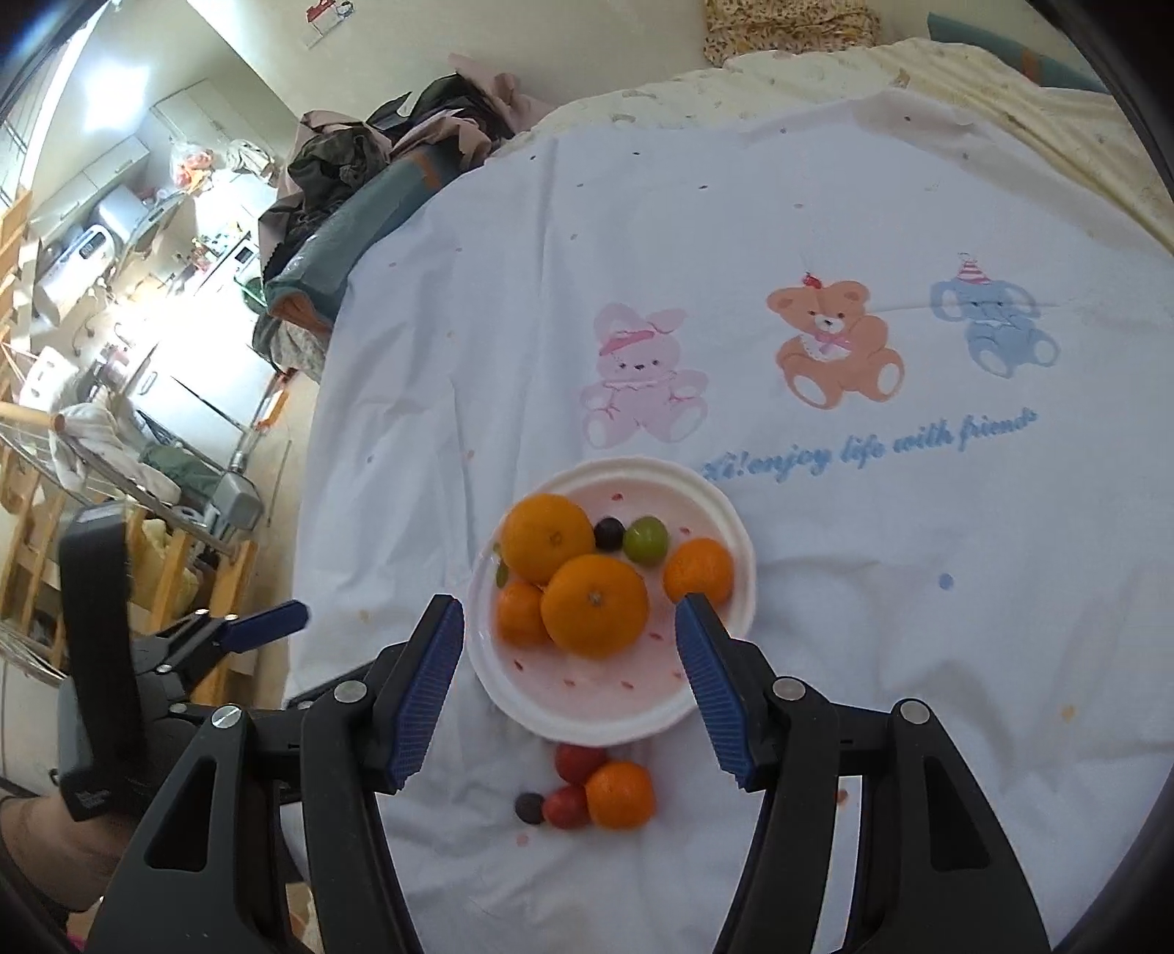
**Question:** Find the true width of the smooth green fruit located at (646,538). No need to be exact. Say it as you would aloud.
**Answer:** Thirty millimetres.

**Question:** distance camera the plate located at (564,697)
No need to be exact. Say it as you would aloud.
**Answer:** Two hundred sixty-six millimetres.

